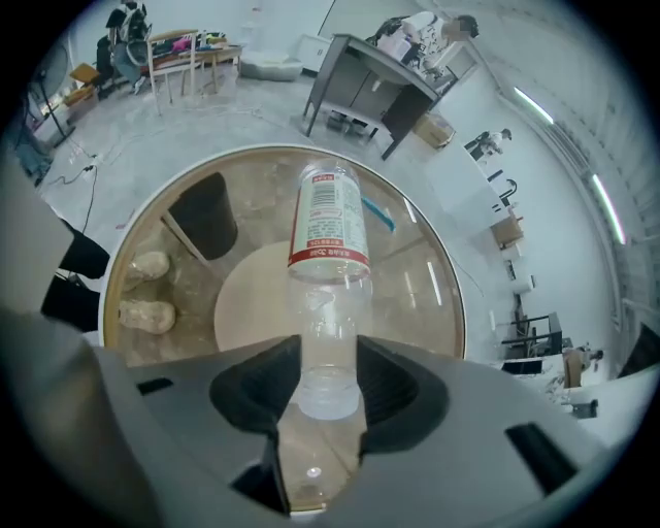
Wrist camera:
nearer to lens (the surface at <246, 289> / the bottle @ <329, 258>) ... bottle @ <329, 258>
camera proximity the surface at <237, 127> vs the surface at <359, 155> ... surface at <237, 127>
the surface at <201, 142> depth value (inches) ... 25
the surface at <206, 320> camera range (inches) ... 17
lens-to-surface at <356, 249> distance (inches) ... 4
